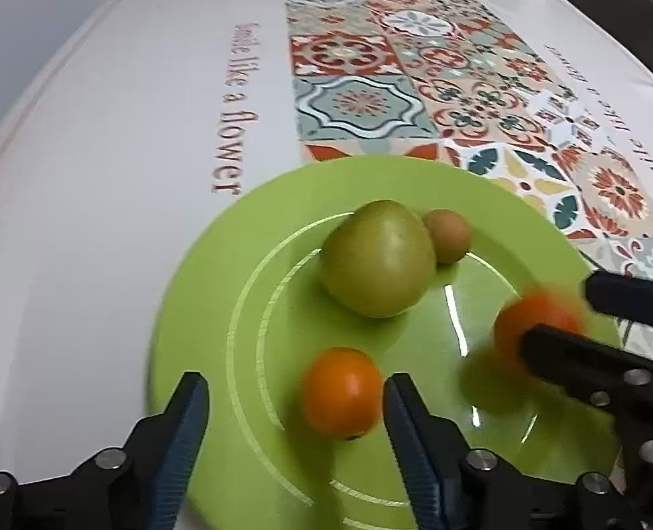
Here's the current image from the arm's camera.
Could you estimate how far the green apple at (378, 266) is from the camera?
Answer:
15.6 centimetres
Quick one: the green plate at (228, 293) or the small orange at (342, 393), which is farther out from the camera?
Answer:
the green plate
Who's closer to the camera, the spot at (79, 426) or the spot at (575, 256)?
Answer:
the spot at (79, 426)
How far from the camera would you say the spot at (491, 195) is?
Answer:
21.5 centimetres
